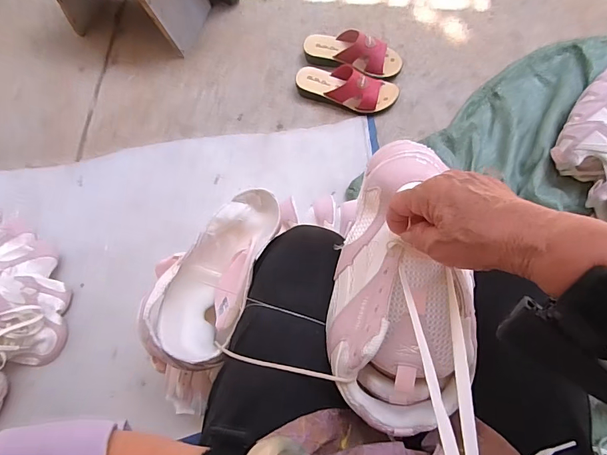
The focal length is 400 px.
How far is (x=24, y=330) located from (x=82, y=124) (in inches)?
19.12

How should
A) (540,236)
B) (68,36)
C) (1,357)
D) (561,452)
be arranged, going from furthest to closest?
1. (68,36)
2. (1,357)
3. (561,452)
4. (540,236)

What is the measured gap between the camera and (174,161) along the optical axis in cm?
90.4

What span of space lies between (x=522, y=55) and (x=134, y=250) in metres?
0.99

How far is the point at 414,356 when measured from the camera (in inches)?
12.60

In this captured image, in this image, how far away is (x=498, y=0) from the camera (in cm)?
102.6

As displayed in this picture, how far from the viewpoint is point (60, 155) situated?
3.147ft

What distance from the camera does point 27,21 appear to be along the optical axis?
42.63 inches

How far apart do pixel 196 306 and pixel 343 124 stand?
0.55 meters

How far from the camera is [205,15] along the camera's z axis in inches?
41.36

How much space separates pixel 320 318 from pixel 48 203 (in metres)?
0.78

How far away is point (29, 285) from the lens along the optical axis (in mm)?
781

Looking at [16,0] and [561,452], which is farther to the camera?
[16,0]

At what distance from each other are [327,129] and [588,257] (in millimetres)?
762

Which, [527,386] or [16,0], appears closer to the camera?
[527,386]

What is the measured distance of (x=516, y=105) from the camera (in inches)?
35.09

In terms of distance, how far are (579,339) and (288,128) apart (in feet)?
2.59

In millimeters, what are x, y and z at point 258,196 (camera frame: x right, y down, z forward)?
(-51, -36, 479)

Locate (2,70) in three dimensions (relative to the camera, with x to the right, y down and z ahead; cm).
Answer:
(-73.1, -38.0, 103.3)

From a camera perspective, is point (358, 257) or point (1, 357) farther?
point (1, 357)

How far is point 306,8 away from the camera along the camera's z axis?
3.412 feet

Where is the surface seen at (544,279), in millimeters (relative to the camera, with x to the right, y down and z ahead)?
(137, 29, 220)

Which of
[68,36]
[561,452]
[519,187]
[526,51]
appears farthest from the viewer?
[68,36]
